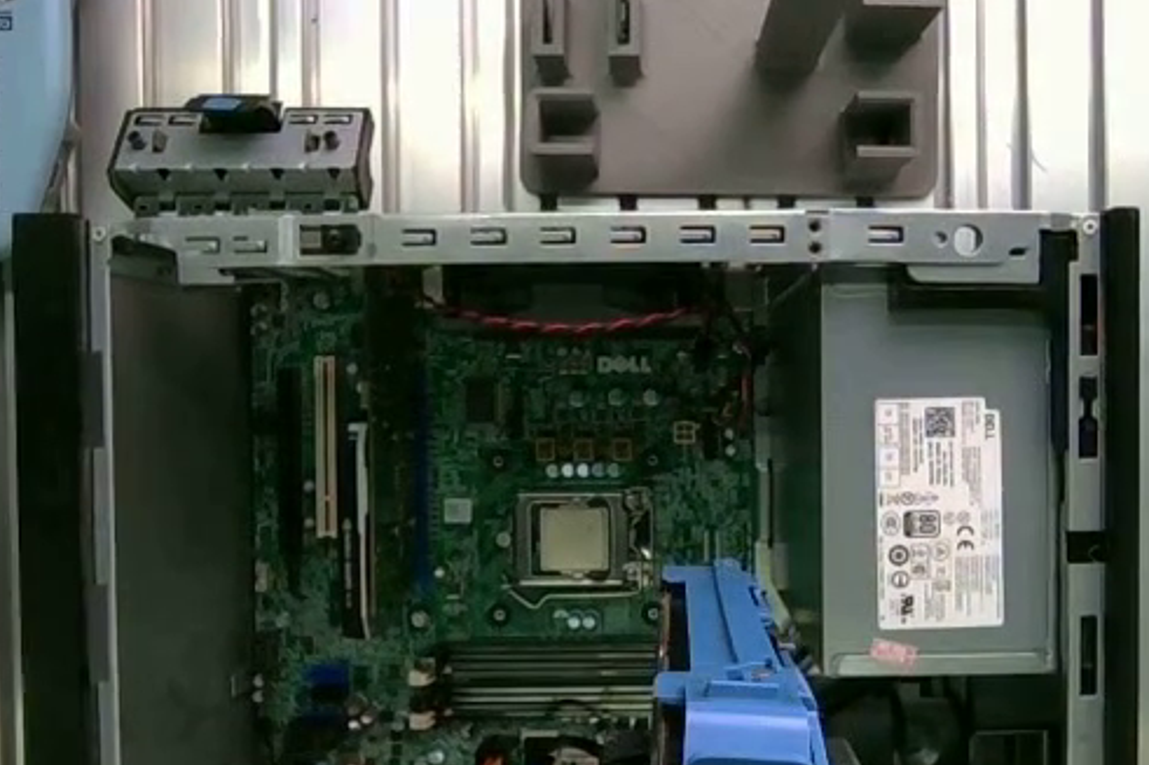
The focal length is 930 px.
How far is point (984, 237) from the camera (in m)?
0.295
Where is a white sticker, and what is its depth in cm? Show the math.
Location: (939, 476)
Edge pixels: (939, 398), (939, 628)
Apparent size = 628 - 398 = 230 px
True size ~ 7.7 cm
Distance = focal length * true size / apparent size = 930 * 7.7 / 230 = 31.1 cm
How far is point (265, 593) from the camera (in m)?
0.444
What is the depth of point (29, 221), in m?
0.288
